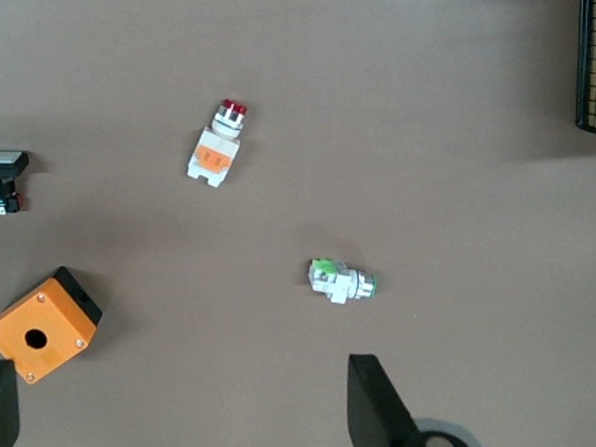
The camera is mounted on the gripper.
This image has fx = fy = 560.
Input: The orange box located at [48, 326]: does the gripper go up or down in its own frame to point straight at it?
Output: down
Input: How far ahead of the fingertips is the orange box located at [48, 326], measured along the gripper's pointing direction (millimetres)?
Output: 351
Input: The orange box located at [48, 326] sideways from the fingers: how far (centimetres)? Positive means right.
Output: -15.3
